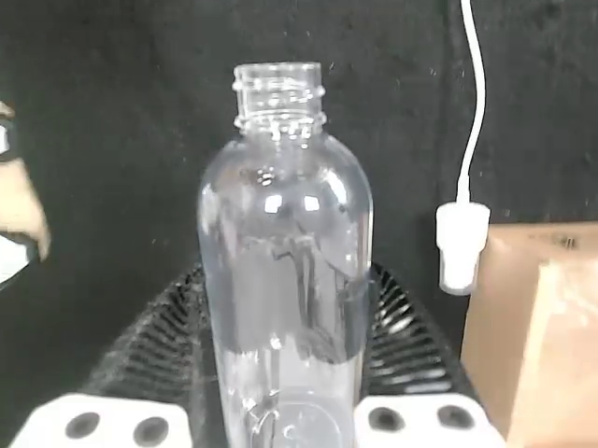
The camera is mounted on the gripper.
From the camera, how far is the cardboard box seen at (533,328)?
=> Approximately 6.8 inches.
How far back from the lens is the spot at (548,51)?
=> The camera is 7.7 inches from the spot at (548,51).
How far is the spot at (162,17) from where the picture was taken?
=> Around 7.0 inches.
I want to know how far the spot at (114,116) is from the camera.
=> Close to 7.3 inches.
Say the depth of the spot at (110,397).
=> That's 3.9 inches.
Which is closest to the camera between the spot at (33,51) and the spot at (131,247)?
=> The spot at (33,51) is closer.
